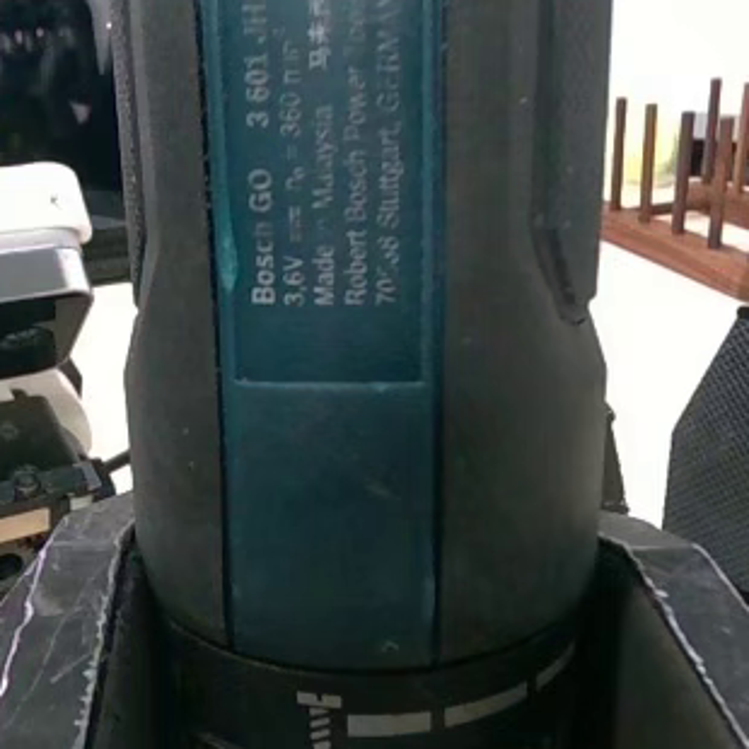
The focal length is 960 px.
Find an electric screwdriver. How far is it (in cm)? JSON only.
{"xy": [363, 25], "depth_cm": 5.9}
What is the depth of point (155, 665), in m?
0.076
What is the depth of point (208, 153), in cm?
6.2
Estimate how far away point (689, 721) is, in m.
0.063
